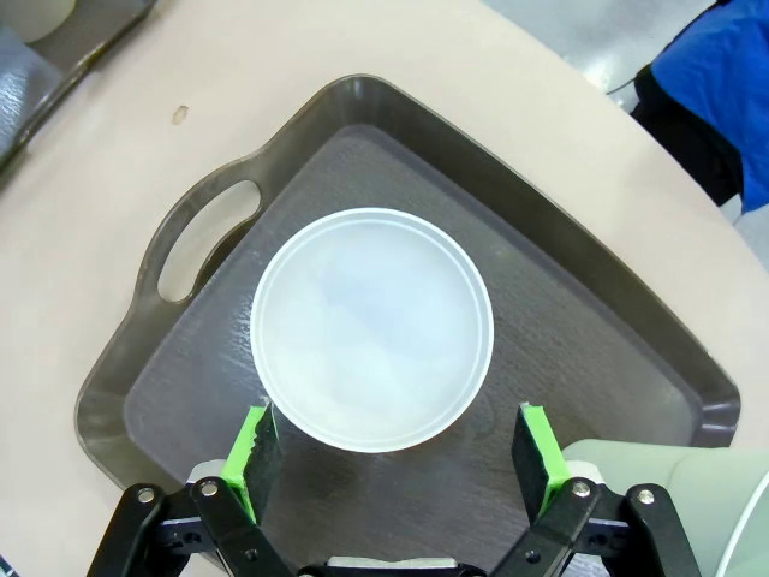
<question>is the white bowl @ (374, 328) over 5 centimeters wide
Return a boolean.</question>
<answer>True</answer>
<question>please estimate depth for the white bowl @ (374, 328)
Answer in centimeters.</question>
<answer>24.2 centimeters.</answer>
